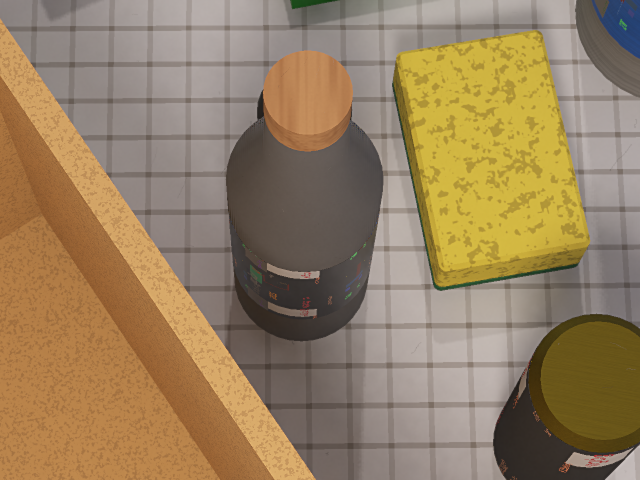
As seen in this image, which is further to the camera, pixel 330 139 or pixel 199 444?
pixel 199 444

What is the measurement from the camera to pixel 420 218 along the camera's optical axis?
2.853 feet

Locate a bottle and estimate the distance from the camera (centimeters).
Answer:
(303, 202), 69.8 centimeters

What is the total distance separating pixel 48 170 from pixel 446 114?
216mm

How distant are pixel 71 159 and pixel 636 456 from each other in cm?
32.1

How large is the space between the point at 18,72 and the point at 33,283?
21.9 cm

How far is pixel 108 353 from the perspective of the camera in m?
0.851

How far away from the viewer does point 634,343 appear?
722 millimetres

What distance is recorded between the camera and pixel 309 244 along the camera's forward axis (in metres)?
0.719

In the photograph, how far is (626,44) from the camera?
85.2cm

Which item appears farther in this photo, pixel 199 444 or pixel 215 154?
pixel 215 154

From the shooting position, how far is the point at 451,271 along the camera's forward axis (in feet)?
2.736

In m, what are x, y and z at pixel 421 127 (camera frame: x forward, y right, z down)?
(0.849, 0.045, -0.049)

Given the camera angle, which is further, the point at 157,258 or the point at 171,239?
the point at 171,239

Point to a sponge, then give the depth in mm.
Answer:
[489,160], 845 mm

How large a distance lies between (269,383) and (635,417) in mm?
196

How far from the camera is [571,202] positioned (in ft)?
2.756

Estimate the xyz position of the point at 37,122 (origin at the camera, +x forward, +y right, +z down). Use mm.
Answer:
(651, -95, -40)

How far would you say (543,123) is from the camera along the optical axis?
0.850 m
